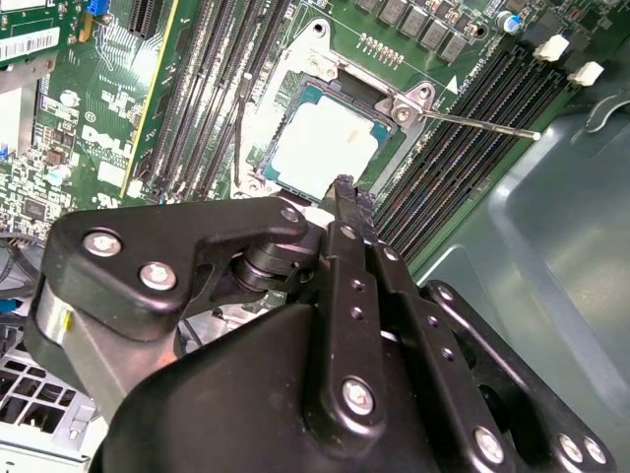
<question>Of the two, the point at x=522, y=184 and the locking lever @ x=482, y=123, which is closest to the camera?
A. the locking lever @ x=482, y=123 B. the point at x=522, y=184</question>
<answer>A</answer>
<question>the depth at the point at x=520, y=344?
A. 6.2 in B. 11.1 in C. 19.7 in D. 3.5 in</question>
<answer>A</answer>
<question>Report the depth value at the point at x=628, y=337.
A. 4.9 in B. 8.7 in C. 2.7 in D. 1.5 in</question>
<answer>A</answer>
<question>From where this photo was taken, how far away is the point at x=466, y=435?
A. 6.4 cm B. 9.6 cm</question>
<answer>A</answer>
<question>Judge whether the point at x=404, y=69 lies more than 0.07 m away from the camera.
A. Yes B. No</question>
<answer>A</answer>
